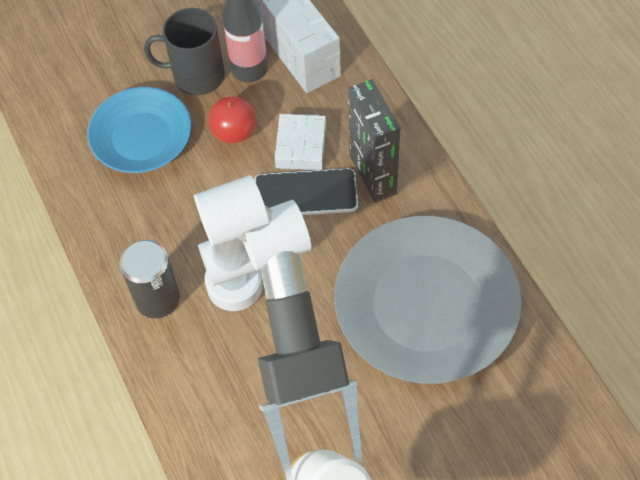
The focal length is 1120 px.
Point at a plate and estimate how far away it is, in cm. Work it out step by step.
Location: (427, 299)
Edge pixels: (334, 300), (520, 300)
Span in the image = 520 - 334 = 186 px
Actual span ~ 26.2 cm
Distance = focal length * actual span / span in the image = 1120 * 26.2 / 186 = 157.8 cm
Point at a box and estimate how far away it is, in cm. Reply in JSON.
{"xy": [302, 41], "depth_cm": 171.8}
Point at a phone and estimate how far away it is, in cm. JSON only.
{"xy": [311, 190], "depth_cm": 169.2}
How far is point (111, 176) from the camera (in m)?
1.73
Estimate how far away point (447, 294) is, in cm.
160.4
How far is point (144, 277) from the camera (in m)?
1.50
